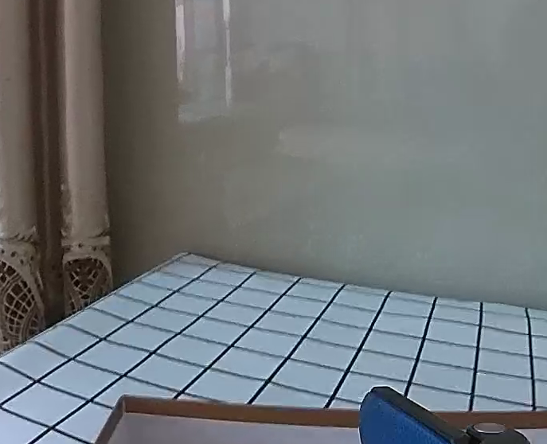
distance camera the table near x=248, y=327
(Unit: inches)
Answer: 19.8 in
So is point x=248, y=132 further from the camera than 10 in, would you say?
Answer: yes
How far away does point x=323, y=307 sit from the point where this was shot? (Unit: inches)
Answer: 21.6 in
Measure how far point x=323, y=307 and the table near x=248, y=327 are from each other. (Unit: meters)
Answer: 0.083 m
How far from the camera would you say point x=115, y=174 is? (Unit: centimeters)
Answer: 71.9 cm
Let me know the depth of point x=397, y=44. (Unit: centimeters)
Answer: 57.3 cm
